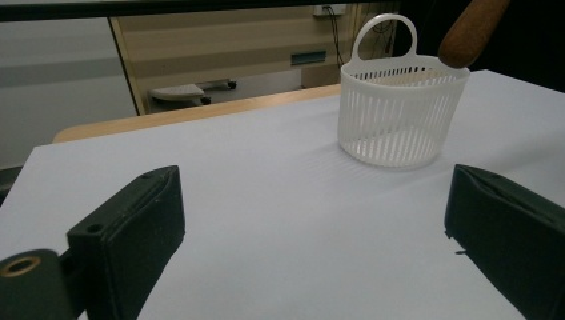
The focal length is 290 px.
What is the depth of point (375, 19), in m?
0.312
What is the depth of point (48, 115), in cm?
118.3
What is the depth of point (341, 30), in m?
1.536
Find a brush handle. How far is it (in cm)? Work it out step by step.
Pixel: (465, 40)
Opposite edges: (457, 20), (488, 39)
Apparent size = √((488 − 457)² + (39 − 20)²) = 36 px
Real size ≈ 2.8 cm
Distance from the camera = focal length × real size ÷ apparent size = 290 × 2.8 ÷ 36 = 22.6 cm
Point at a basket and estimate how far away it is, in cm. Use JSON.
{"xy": [401, 90], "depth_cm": 26.3}
